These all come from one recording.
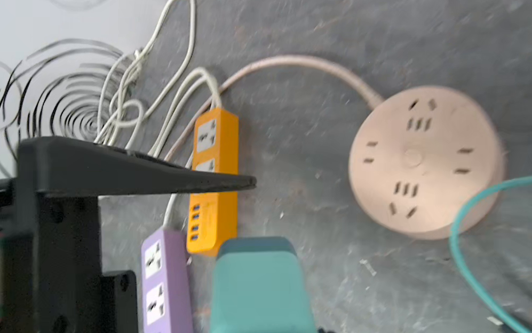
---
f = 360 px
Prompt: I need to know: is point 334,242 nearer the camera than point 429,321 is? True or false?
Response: false

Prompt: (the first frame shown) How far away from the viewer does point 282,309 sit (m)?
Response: 0.082 m from the camera.

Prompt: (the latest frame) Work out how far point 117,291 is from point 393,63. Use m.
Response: Close to 0.275 m.

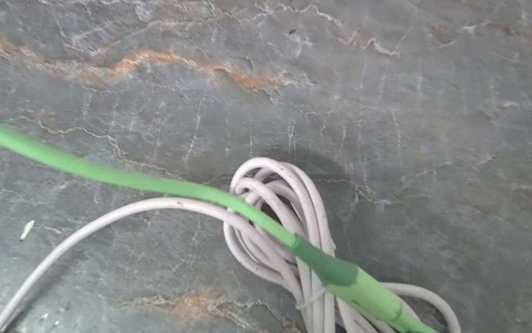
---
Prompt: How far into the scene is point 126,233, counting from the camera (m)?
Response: Point 126,233 sits about 0.164 m away.

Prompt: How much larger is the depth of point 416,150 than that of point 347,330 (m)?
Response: Around 0.022 m deeper.

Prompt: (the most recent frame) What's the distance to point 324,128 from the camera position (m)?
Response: Looks like 0.168 m.

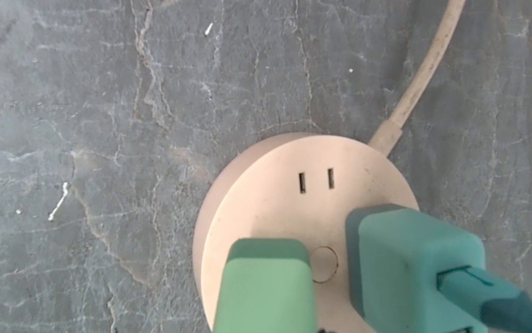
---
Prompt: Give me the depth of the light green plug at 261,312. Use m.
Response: Roughly 0.088 m.

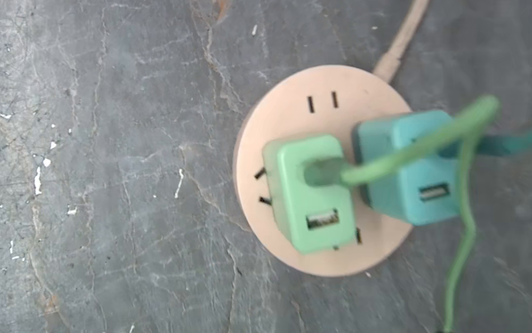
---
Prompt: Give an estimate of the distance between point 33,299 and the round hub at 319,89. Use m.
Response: Close to 0.184 m.

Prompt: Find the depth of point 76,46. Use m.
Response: Point 76,46 sits about 0.188 m away.

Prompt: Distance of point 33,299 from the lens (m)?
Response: Somewhere near 0.194 m.

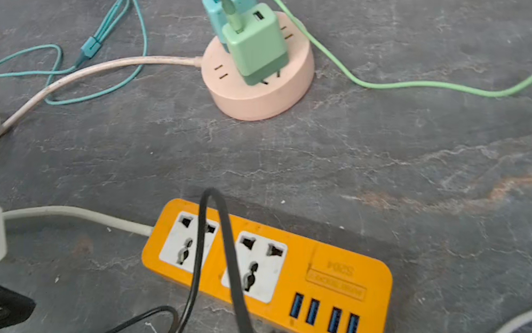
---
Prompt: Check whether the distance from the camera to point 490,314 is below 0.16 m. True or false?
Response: false

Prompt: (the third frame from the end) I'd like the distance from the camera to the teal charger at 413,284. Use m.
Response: Looks like 0.112 m.

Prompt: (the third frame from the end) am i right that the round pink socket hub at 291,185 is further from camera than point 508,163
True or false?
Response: false

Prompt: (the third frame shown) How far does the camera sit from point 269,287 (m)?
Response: Somewhere near 0.096 m.

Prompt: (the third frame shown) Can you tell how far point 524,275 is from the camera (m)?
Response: It's about 0.224 m away.

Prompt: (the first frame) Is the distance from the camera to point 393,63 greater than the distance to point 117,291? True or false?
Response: true

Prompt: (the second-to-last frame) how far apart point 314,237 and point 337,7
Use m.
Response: 0.133 m or so.

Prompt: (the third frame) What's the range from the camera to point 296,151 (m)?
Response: I'd say 0.142 m.

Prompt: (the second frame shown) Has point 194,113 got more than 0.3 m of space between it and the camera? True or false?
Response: false

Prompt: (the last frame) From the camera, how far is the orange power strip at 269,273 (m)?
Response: The depth is 0.218 m.

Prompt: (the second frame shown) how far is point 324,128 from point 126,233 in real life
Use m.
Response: Around 0.101 m, point to point.

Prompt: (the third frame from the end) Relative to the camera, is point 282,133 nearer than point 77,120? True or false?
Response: false

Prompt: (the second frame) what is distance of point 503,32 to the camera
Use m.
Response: 0.172 m from the camera.

